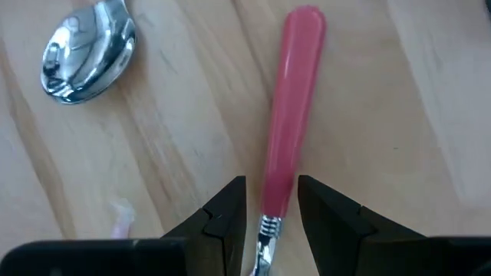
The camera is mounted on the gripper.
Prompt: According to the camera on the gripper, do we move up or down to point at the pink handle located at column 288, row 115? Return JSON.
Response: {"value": "up"}

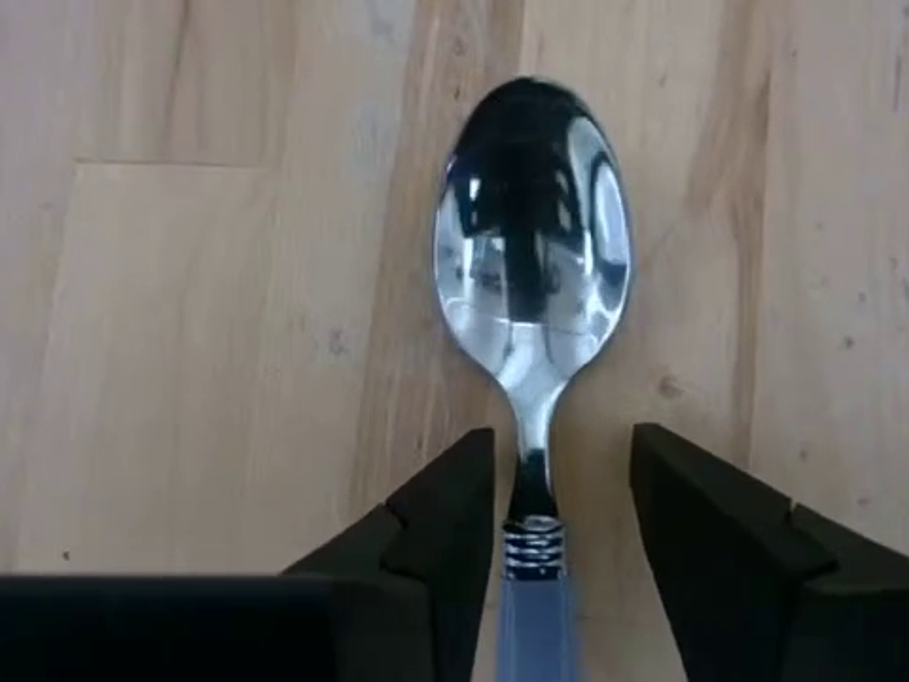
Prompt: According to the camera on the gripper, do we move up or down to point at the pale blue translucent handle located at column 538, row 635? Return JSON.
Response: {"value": "down"}

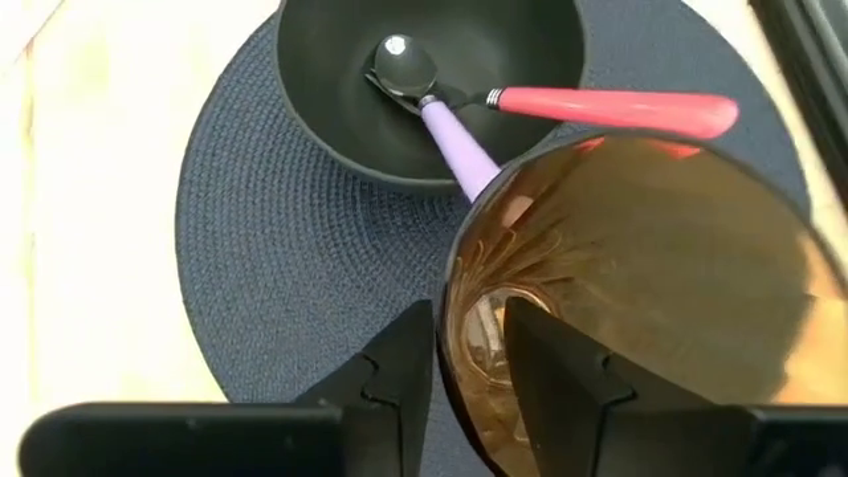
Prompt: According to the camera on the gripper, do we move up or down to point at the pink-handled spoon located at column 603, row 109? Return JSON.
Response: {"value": "up"}

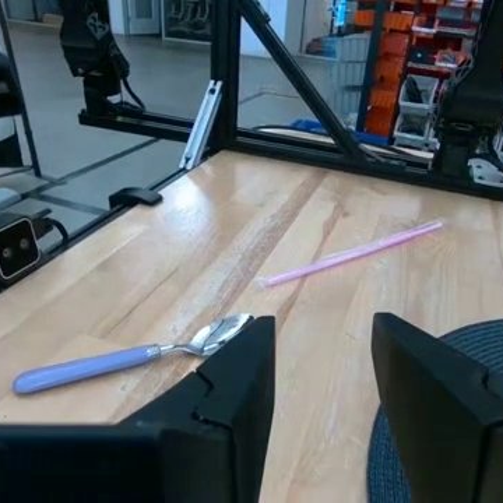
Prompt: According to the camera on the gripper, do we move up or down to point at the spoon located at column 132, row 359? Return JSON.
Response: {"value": "down"}

